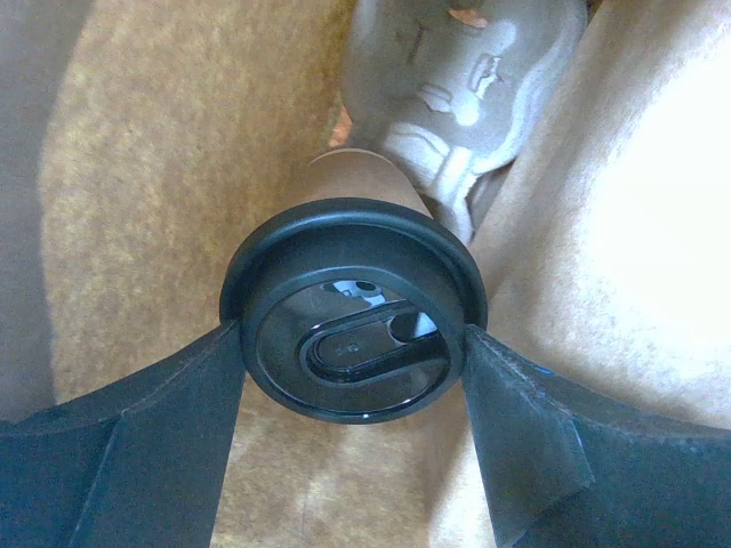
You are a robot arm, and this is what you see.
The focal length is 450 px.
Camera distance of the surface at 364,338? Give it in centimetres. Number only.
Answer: 12.8
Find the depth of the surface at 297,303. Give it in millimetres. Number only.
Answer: 124
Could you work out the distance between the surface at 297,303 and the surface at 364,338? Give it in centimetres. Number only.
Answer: 2.2
